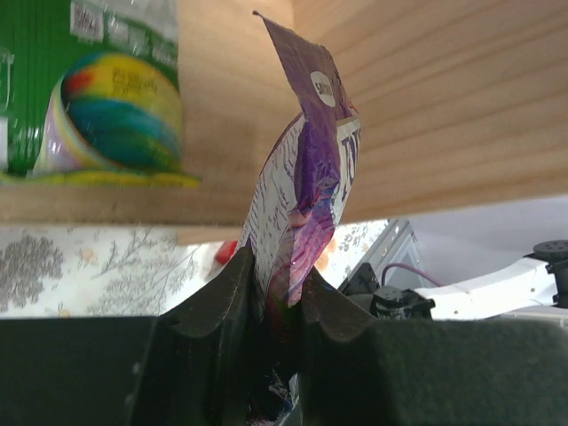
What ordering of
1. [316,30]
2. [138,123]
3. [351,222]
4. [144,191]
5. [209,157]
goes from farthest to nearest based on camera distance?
[316,30], [351,222], [209,157], [144,191], [138,123]

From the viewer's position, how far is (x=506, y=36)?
0.548 feet

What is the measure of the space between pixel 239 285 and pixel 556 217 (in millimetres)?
694

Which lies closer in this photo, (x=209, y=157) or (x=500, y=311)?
(x=209, y=157)

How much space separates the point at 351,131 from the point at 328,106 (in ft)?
0.043

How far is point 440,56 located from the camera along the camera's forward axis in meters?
0.191

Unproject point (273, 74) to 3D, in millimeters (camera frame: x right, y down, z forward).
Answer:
(-2, -103, 253)

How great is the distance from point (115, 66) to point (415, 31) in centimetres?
16.5

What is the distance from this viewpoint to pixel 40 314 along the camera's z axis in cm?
31.5

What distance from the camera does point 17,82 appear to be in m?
0.127

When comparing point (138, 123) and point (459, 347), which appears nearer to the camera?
point (459, 347)

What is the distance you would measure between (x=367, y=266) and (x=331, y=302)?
600 mm

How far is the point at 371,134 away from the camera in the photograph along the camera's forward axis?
0.224m

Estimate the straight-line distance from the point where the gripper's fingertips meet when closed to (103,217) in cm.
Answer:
8.2

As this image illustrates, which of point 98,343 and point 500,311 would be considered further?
point 500,311

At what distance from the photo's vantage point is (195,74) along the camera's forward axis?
0.207 m

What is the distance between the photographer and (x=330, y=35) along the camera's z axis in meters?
0.250

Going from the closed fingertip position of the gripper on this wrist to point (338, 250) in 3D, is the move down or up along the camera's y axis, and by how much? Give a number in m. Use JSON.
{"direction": "down", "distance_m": 0.043}

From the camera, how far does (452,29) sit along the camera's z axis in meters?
0.186

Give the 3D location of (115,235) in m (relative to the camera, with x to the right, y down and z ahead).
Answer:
(-0.171, 0.021, 0.368)

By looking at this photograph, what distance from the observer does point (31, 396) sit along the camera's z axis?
2.9cm

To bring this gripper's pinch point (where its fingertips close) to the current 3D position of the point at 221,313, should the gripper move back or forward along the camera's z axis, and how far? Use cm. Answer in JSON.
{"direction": "back", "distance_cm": 6.9}

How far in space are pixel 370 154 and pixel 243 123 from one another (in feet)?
0.278

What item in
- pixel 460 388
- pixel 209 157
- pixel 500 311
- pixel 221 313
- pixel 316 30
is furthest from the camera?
pixel 500 311

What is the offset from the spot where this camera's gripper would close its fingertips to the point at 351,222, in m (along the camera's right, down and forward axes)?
(0.052, -0.014, 0.087)

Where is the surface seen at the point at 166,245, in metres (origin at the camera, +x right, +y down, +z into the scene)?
(-0.129, 0.034, 0.405)

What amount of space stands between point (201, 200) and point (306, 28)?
0.166 meters
